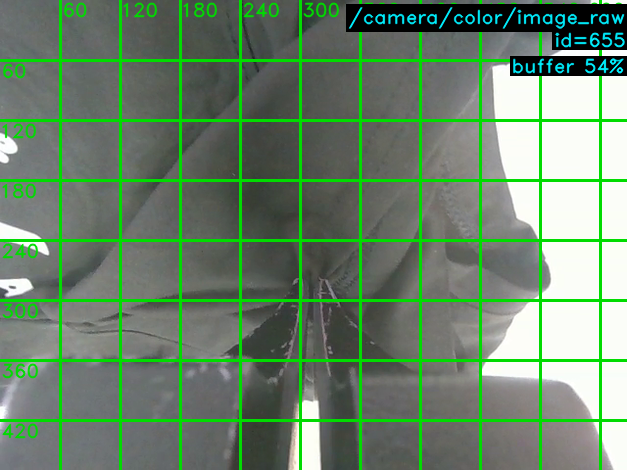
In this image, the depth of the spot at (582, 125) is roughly 149 mm.
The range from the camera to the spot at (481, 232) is 152 mm.
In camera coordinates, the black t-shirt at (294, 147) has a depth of 133 mm.
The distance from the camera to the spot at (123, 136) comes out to 127 mm.
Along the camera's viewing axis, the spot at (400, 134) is 123 mm out.
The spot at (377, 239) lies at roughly 145 mm from the camera.
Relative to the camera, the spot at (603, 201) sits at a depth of 167 mm.
